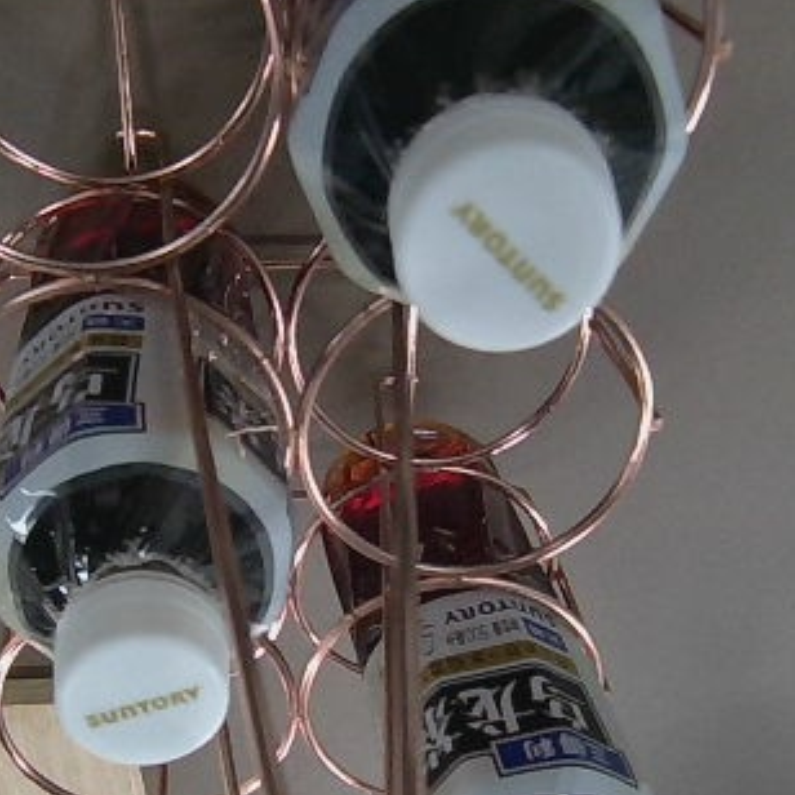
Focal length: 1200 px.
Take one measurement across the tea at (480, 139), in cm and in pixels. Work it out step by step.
True span ~ 7.1 cm
Opposite edges: (287, 139), (685, 139)
Apparent span = 685 - 287 = 398 px
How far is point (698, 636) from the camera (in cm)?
50.6
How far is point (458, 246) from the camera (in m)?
0.196
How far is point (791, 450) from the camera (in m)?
0.443
